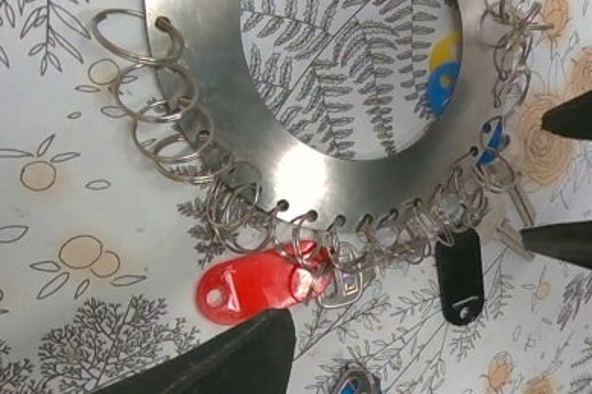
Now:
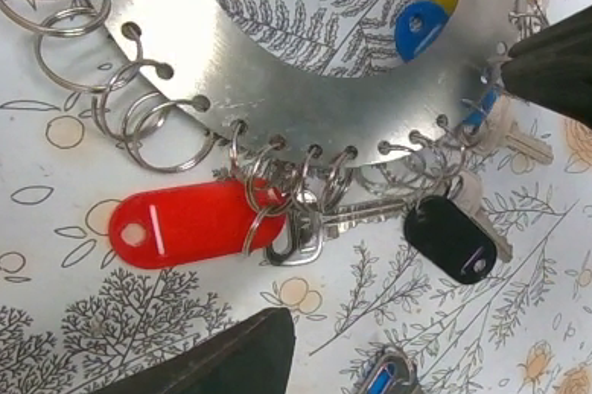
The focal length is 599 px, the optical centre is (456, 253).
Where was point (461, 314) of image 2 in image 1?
[422, 329]
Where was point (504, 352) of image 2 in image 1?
[466, 364]
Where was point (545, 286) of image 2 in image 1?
[503, 300]
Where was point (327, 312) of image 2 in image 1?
hidden
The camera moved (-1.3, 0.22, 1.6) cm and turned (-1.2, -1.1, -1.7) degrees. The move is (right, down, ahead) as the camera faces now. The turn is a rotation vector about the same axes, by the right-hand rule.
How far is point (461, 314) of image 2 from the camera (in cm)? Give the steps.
Same point in image 1: (422, 329)
Lens distortion: small
Corrected for the turn = (422, 329) rotated by (1.2, 1.1, 1.7) degrees = (432, 315)
Parallax in x = 432 - 461 = -29 px
Pixels from centre = 432 - 456 = -24 px
Depth = (focal length × move right - pixels from centre × move ahead) / parallax = (599 × (-1.3) - (-24) × 1.6) / (-29) = (-778.7 - (-38.4)) / (-29) = -740.3 / (-29) = 25.5 cm
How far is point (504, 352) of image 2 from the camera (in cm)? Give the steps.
Same point in image 1: (466, 364)
Lens distortion: small
Corrected for the turn = (466, 364) rotated by (1.2, 1.1, 1.7) degrees = (474, 352)
Parallax in x = 474 - 504 = -30 px
Pixels from centre = 474 - 456 = 18 px
Depth = (focal length × move right - pixels from centre × move ahead) / parallax = (599 × (-1.3) - 18 × 1.6) / (-30) = (-778.7 - 28.8) / (-30) = -807.5 / (-30) = 26.9 cm
